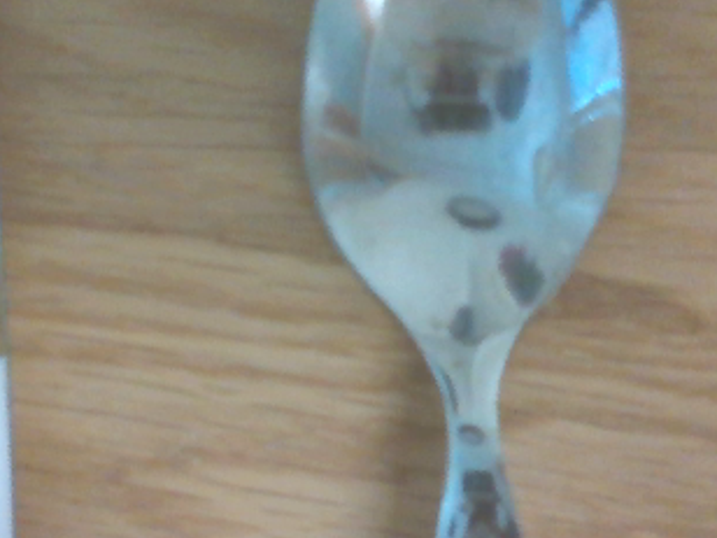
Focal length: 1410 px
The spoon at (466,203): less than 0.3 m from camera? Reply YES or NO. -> YES.
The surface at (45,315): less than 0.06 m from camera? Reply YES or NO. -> NO.
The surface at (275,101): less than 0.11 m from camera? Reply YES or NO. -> NO.
